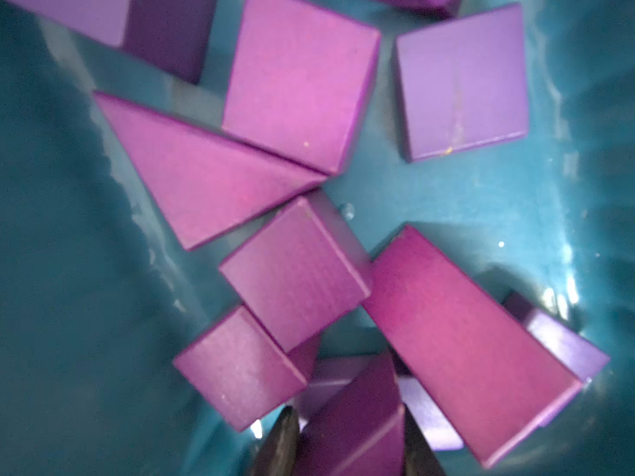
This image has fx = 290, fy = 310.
1. What's the camera's distance to the carried brick at (357,441) (cm)? Answer in JSON.
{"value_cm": 6.8}
2. What's the camera's distance to the surface at (99,255) (cm)? Answer in JSON.
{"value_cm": 9.6}
3. What's the camera's distance to the surface at (227,14) (cm)? Answer in JSON.
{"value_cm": 9.2}
4. What's the camera's distance to the surface at (546,201) (cm)? Answer in JSON.
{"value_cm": 8.5}
